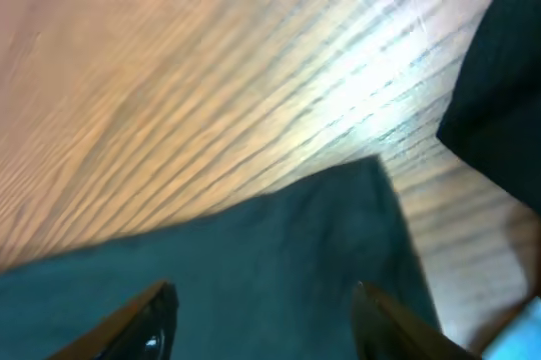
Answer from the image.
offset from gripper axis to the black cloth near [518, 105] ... 8.5 centimetres to the right, then 4.9 centimetres up
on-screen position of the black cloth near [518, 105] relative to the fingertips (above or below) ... above
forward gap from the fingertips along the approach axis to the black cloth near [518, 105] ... 3.7 centimetres
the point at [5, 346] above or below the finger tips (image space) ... below
